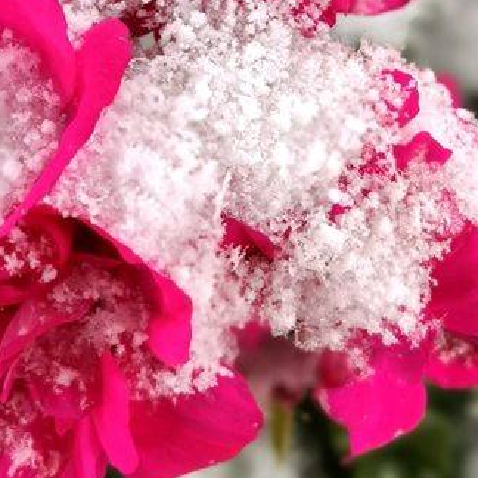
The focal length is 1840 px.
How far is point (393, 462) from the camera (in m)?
0.23
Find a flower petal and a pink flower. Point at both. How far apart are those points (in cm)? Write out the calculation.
Flower petal: at (192, 430), depth ~ 15.2 cm
Pink flower: at (34, 366), depth ~ 15.2 cm
Gap across the image ~ 1.4 cm
Depth gap = 15.2 - 15.2 = 0.0 cm
Distance = sqrt(gap across the image**2 + depth gap**2) = sqrt(1.4**2 + 0.0**2) = 1.4 cm
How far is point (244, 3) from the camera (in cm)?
15.9
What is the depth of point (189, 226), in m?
0.15
